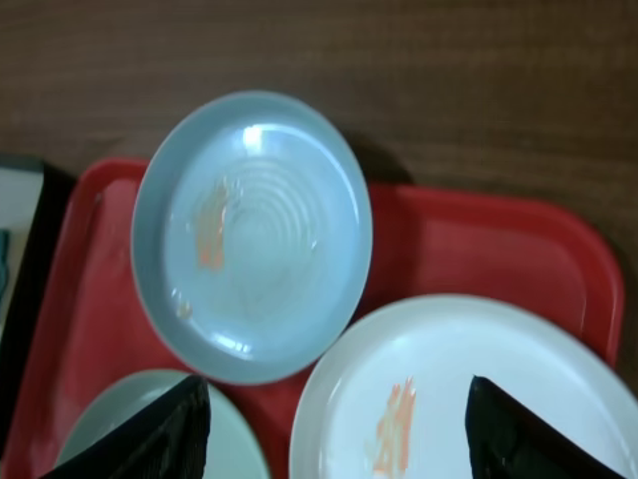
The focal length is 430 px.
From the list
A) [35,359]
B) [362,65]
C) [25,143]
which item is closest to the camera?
[362,65]

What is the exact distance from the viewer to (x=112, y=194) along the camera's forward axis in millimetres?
374

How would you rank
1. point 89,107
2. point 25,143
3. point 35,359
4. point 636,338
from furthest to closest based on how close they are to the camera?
point 25,143 > point 89,107 > point 35,359 > point 636,338

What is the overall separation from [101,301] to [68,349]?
52 mm

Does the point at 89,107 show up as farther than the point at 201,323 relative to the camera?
Yes

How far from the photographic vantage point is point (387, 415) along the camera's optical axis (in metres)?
0.246

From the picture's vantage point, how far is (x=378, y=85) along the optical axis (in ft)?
0.953

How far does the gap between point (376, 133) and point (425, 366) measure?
15.0 centimetres

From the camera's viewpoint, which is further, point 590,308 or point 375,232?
point 375,232

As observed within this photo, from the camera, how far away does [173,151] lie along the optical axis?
30.8cm

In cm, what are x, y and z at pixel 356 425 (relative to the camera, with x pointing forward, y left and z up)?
(25.2, -2.2, -10.9)

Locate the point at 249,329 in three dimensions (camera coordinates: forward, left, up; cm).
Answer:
(29.3, 4.7, -6.0)

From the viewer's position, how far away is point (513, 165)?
245 mm

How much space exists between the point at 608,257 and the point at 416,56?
17.0 centimetres

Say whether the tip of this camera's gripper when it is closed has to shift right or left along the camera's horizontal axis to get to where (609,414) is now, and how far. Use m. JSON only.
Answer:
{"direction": "right", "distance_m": 0.120}

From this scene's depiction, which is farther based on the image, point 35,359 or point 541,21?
point 35,359

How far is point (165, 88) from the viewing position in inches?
14.83

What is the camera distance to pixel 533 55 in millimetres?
251

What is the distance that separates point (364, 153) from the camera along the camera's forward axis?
0.287 meters

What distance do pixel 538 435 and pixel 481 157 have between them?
0.215 metres

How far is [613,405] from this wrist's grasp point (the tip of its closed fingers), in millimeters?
150

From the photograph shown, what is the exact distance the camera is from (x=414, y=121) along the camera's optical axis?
276 mm

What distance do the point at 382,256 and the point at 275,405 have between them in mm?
119

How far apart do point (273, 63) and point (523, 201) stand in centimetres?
21.3

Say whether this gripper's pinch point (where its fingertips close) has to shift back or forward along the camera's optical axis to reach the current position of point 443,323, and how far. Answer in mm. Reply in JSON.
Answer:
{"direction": "forward", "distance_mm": 128}

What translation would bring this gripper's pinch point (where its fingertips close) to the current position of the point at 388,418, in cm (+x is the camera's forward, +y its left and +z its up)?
(15.1, -3.6, -6.8)

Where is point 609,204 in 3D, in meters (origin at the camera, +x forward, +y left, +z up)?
(0.222, -0.155, 0.019)
